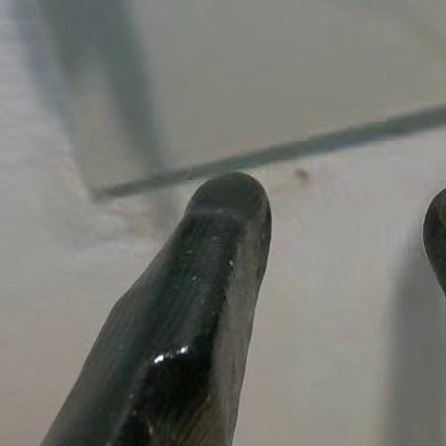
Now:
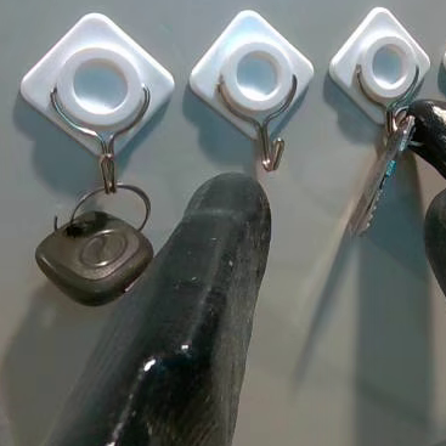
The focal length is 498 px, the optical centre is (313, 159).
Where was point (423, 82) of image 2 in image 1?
out of view
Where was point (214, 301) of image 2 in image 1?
on the gripper
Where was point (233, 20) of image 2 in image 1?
out of view
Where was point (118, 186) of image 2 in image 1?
out of view
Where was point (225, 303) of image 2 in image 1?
on the gripper
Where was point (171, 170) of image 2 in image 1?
out of view
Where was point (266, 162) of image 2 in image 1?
out of view
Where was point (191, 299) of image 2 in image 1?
on the gripper
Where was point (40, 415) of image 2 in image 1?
out of view
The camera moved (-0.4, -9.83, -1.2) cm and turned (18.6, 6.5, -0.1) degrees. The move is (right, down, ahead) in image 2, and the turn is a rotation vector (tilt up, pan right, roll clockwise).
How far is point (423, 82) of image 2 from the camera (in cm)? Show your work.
Match in image 1: out of view, so can't triangulate
Estimated depth ≈ 23.3 cm
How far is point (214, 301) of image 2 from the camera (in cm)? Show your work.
Match in image 1: it moves with the camera, so can't triangulate
Estimated depth ≈ 6.2 cm
